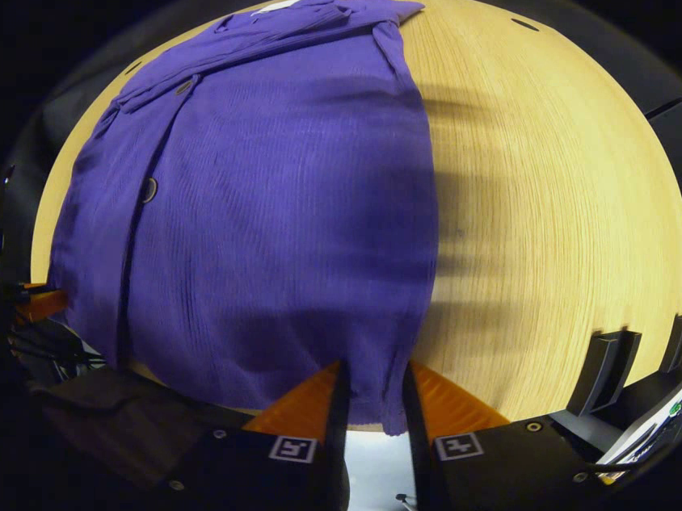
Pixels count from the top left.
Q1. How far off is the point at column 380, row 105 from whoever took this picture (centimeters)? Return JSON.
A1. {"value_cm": 13.6}

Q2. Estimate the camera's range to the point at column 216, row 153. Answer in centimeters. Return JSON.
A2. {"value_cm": 14.7}

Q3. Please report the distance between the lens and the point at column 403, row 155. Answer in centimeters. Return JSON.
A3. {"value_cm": 13.3}

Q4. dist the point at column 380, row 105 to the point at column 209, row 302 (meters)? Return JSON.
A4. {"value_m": 0.171}

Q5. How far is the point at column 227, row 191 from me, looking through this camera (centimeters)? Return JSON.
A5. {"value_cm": 14.3}

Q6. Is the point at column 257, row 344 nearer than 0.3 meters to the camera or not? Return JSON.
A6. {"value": true}

